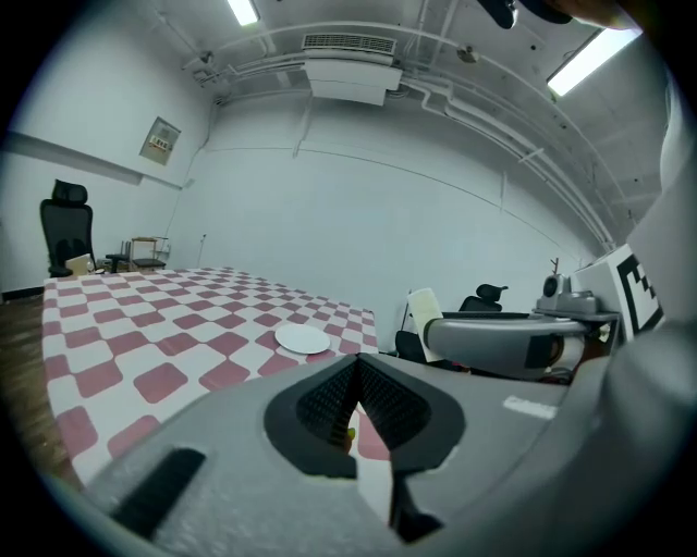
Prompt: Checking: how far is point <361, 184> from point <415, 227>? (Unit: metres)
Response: 0.74

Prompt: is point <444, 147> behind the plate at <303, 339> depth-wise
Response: yes

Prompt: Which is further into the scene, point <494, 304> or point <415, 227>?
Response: point <415, 227>

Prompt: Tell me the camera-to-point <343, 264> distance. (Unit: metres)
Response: 1.69

